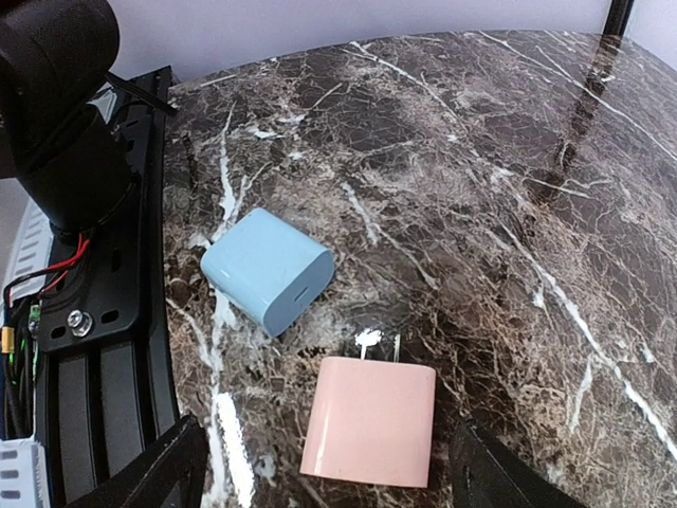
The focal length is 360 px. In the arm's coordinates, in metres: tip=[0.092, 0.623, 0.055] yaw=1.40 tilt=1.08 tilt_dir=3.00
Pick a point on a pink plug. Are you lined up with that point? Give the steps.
Pink plug: pixel (370, 420)
Spot straight below the gripper: (332, 444)
Error right in the picture ≈ 0.012 m
Error up in the picture ≈ 0.007 m
Picture right, in the arm's axes = (cos(yaw), sin(yaw)) = (cos(1.40), sin(1.40)) = (0.170, 0.985)
Picture up, in the arm's axes = (-sin(yaw), cos(yaw)) = (-0.985, 0.170)
Move = error right × picture right + error up × picture up = 0.012 × (0.170, 0.985) + 0.007 × (-0.985, 0.170) = (-0.005, 0.013) m
Goal = tip + move = (0.092, 0.623) + (-0.005, 0.013) = (0.087, 0.636) m
Distance to move = √((-0.005)² + 0.013²) = 0.014 m
Lined up (within 0.02 m)? 0.014 < 0.02, so yes
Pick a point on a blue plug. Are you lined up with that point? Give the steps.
Blue plug: pixel (267, 268)
Spot straight below the gripper: (332, 444)
Error right in the picture ≈ -0.026 m
Error up in the picture ≈ 0.067 m
Picture right, in the arm's axes = (cos(yaw), sin(yaw)) = (cos(1.40), sin(1.40)) = (0.170, 0.985)
Picture up, in the arm's axes = (-sin(yaw), cos(yaw)) = (-0.985, 0.170)
Move = error right × picture right + error up × picture up = -0.026 × (0.170, 0.985) + 0.067 × (-0.985, 0.170) = (-0.070, -0.014) m
Goal = tip + move = (0.092, 0.623) + (-0.070, -0.014) = (0.022, 0.609) m
Distance to move = √((-0.070)² + (-0.014)²) = 0.071 m
Lined up (within 0.02 m)? 0.071 ≥ 0.02, so no
